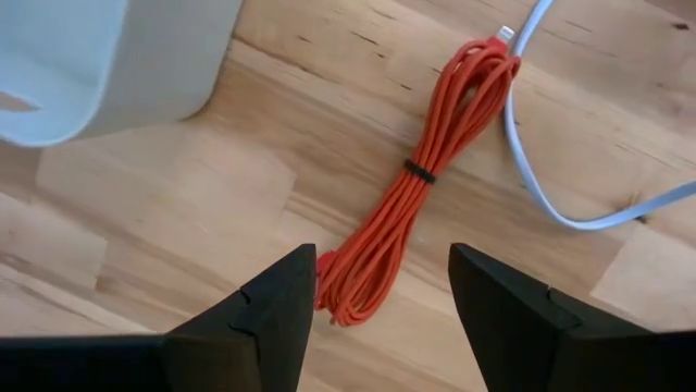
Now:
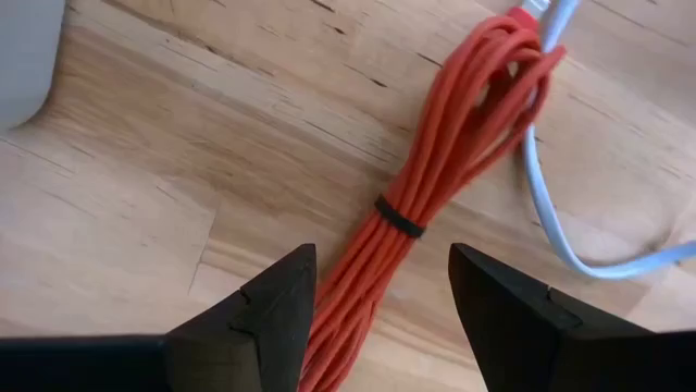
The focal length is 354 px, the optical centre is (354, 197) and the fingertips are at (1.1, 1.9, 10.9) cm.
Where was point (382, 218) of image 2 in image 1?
[407, 173]
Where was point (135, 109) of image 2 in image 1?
[256, 106]
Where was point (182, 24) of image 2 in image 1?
[287, 55]
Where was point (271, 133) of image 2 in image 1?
[337, 120]
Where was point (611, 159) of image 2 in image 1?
[575, 137]
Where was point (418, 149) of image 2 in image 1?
[428, 125]
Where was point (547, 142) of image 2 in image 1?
[523, 124]
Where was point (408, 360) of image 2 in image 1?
[428, 295]
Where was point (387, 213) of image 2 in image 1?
[411, 168]
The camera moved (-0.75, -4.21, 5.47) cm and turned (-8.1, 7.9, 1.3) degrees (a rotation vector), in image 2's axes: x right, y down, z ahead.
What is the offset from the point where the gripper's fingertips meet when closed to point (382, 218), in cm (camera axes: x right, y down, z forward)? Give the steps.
Same point in image 1: (407, 173)
Lens distortion: small
With the camera's turn undone = (407, 173) rotated by (8.1, -7.9, -1.3) degrees = (357, 122)
Disparity in y = 122 - 218 = -96 px
Pixels from centre = 122 - 197 = -75 px
Depth = (focal length × move down - pixels from centre × move ahead) / disparity = (354 × (-4.21) - (-75) × 5.47) / (-96) = (-1490.34 - (-410.25)) / (-96) = -1080.09 / (-96) = 11.3 cm
Right of the camera = (x - centre x) × depth / focal length = (382 - 354) × 11.3 / 354 = 0.9 cm
Down from the camera = (y - centre y) × depth / focal length = (218 - 197) × 11.3 / 354 = 0.7 cm
Offset = (right, down, depth) - fingertips = (0.9, 0.7, 11.3) - (1.1, 1.9, 10.9) = (-0.2, -1.2, 0.4) cm
If I closed now, would that point be between the fingertips? maybe
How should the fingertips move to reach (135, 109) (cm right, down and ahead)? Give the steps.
Same point in image 1: (256, 106)
Lens distortion: small
With the camera's turn undone = (256, 106) rotated by (8.1, -7.9, -1.3) degrees = (192, 47)
Disparity in y = 47 - 109 = -62 px
Pixels from centre = 47 - 197 = -150 px
Depth = (focal length × move down - pixels from centre × move ahead) / disparity = (354 × (-4.21) - (-150) × 5.47) / (-62) = (-1490.34 - (-820.5)) / (-62) = -669.84 / (-62) = 10.8 cm
Right of the camera = (x - centre x) × depth / focal length = (135 - 354) × 10.8 / 354 = -6.7 cm
Down from the camera = (y - centre y) × depth / focal length = (109 - 197) × 10.8 / 354 = -2.7 cm
Offset = (right, down, depth) - fingertips = (-6.7, -2.7, 10.8) - (1.1, 1.9, 10.9) = (-7.8, -4.6, -0.1) cm
If I closed now, would that point be between the fingertips? no
